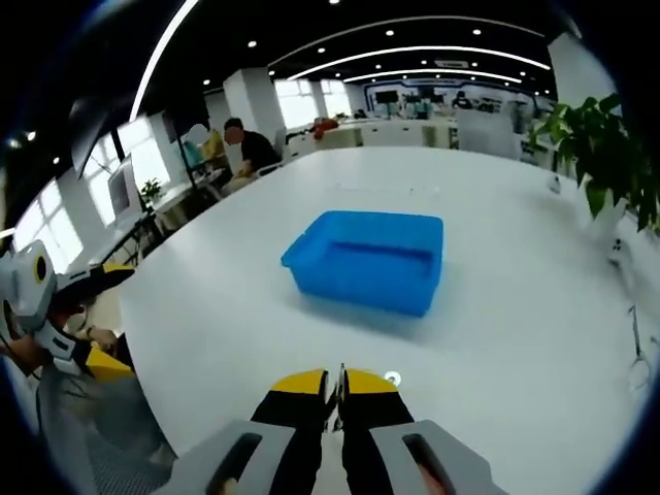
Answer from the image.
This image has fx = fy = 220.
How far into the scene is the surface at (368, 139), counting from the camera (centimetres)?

240.8

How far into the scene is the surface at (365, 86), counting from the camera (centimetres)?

458.0

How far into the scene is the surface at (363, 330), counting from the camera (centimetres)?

21.0

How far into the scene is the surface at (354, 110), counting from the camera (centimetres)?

518.0

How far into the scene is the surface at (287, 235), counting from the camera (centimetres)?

39.3

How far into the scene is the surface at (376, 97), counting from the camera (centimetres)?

414.9

